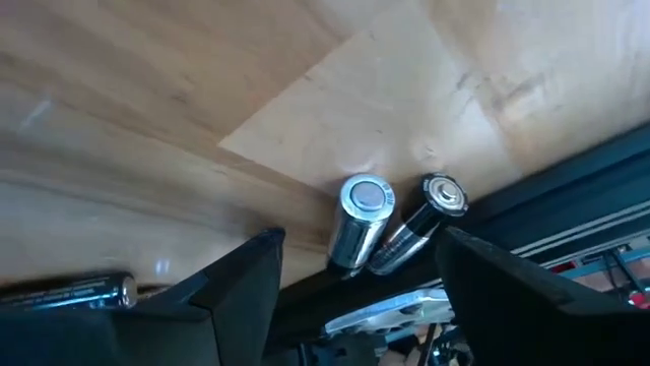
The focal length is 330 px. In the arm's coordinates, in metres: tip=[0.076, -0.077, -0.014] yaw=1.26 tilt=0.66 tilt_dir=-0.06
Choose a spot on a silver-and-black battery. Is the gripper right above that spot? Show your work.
Silver-and-black battery: at (367, 198)
Going straight down, the gripper lands at: (363, 238)
Offset right in the image ≈ -0.001 m
Offset up in the image ≈ 0.027 m
Image right, in the arm's axes = (cos(yaw), sin(yaw)) = (cos(1.26), sin(1.26)) = (0.306, 0.952)
Image up, in the arm's axes = (-sin(yaw), cos(yaw)) = (-0.952, 0.306)
Move = offset right · image right + offset up · image up = -0.001 · (0.306, 0.952) + 0.027 · (-0.952, 0.306) = (-0.026, 0.007) m
Goal = tip + move = (0.076, -0.077) + (-0.026, 0.007) = (0.050, -0.070) m
Distance to move = √((-0.026)² + 0.007²) = 0.027 m
Lined up (within 0.02 m)? 0.027 ≥ 0.02, so no
